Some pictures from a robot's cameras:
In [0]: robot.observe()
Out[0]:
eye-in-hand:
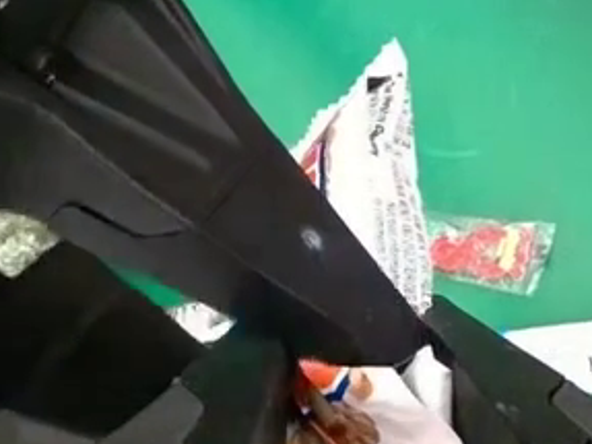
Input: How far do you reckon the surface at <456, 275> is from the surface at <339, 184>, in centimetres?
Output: about 25.0 centimetres
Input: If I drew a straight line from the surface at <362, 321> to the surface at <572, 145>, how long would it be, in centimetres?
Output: about 28.1 centimetres
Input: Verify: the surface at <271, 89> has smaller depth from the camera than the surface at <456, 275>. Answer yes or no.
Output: no
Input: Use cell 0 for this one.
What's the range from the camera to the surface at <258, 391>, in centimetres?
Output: about 7.4 centimetres
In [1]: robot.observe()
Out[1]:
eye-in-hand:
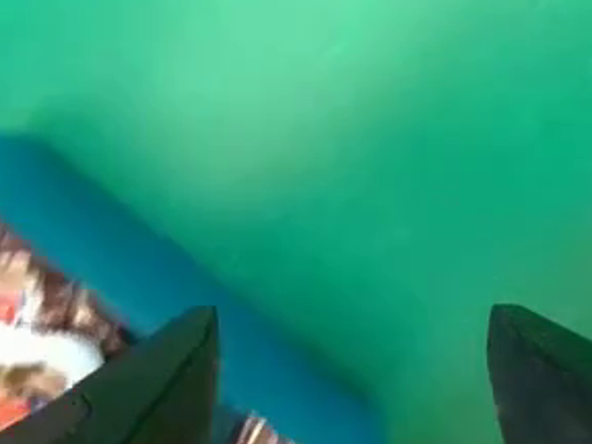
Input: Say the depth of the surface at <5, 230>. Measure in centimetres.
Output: about 19.7 centimetres
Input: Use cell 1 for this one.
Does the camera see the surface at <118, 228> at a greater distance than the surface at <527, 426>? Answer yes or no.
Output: yes
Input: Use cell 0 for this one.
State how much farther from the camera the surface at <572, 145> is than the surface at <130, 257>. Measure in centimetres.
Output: about 24.6 centimetres
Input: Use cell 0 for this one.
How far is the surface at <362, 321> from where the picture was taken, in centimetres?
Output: about 9.2 centimetres
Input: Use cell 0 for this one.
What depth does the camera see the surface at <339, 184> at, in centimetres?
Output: about 10.6 centimetres
